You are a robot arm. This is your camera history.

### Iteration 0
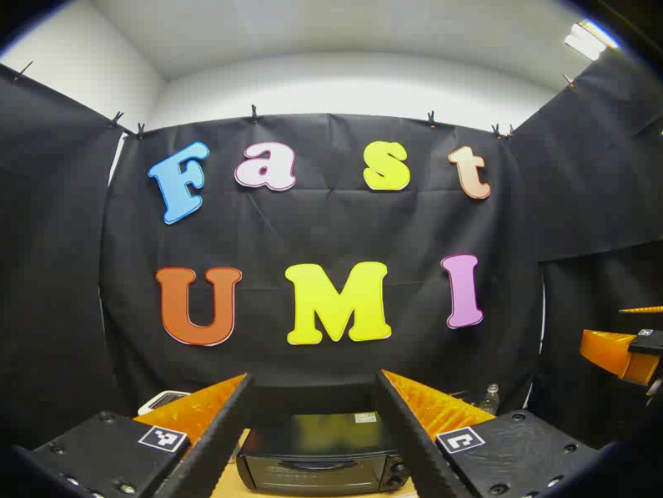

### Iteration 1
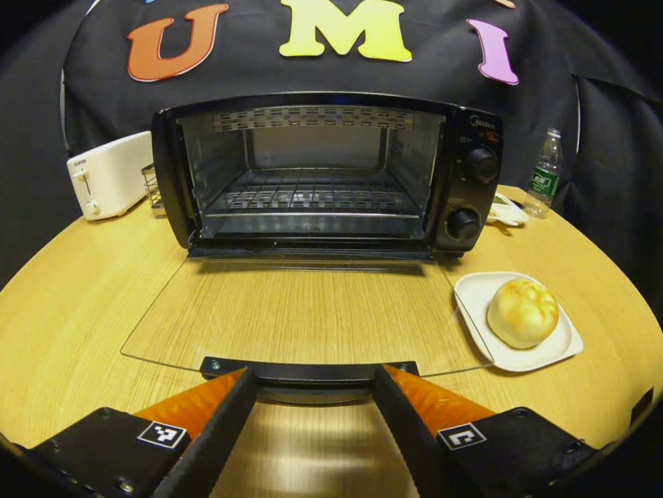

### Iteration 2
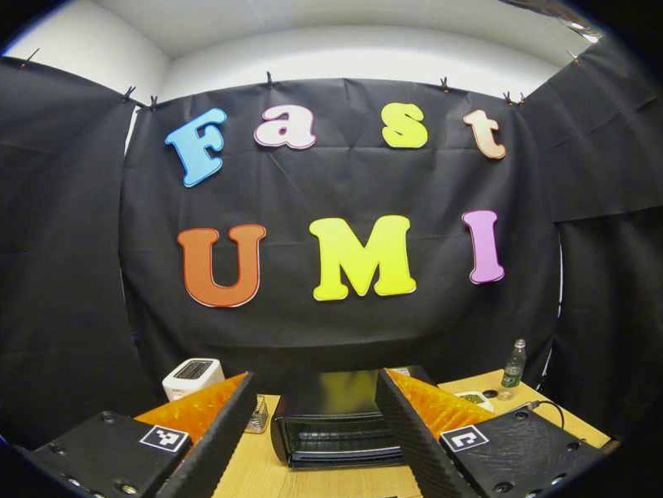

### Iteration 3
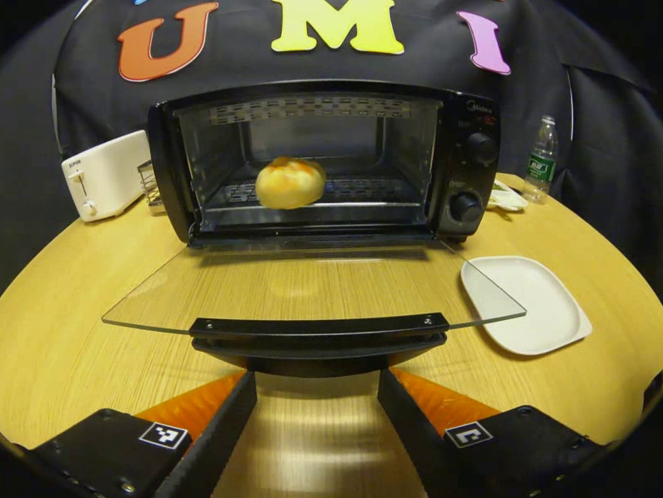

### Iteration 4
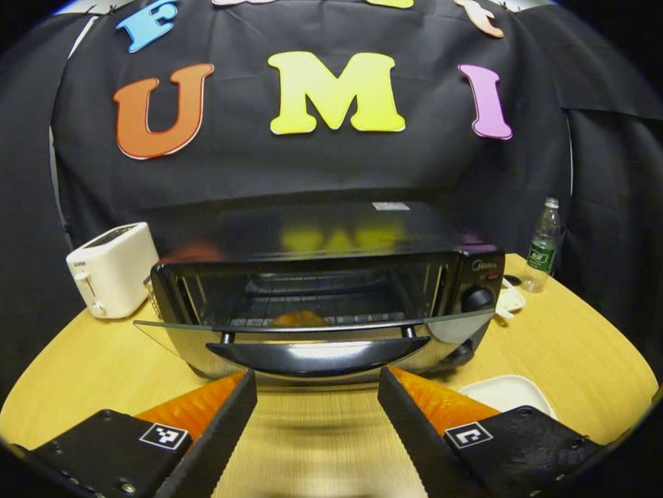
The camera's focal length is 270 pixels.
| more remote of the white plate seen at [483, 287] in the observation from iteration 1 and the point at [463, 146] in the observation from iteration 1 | white plate seen at [483, 287] in the observation from iteration 1 |
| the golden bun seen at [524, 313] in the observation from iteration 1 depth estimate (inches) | 6.3 |
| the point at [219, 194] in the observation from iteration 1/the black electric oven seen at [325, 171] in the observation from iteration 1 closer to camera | point at [219, 194] in the observation from iteration 1 |
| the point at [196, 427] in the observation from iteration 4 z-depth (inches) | 2.7 |
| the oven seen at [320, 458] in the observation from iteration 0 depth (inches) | 16.5 |
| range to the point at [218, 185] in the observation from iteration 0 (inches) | 33.4 |
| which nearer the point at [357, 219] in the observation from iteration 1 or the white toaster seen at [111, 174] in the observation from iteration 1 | point at [357, 219] in the observation from iteration 1 |
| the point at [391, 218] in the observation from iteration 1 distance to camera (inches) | 10.1 |
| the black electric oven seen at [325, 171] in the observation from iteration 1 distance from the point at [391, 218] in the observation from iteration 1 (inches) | 7.4 |
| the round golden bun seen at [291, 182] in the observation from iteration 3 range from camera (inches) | 8.8 |
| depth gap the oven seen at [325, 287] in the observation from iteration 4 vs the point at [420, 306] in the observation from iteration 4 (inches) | 5.3 |
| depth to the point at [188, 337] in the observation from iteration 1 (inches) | 7.2 |
